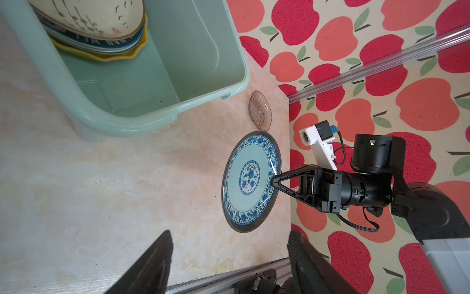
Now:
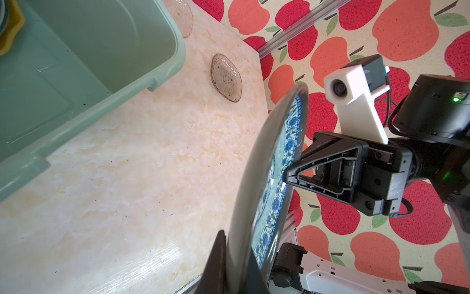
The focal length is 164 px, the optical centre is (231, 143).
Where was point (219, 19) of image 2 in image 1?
[262, 66]
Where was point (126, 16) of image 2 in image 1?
[215, 51]
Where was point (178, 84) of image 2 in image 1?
[223, 105]
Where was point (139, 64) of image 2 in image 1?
[211, 82]
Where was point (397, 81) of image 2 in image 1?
[418, 147]
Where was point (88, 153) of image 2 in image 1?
[153, 136]
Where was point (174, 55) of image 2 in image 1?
[243, 80]
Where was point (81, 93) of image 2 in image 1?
[161, 93]
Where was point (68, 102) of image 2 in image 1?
[152, 97]
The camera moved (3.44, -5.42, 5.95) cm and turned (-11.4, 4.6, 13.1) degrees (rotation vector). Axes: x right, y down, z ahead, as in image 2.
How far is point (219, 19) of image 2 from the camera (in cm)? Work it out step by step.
Match in image 1: (262, 66)
Lens distortion: small, but non-square pixels can throw off triangulation
Depth ≈ 62.7 cm
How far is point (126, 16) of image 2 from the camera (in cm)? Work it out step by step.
Match in image 1: (215, 51)
Lens distortion: small, but non-square pixels can throw off triangulation
Depth ≈ 20.0 cm
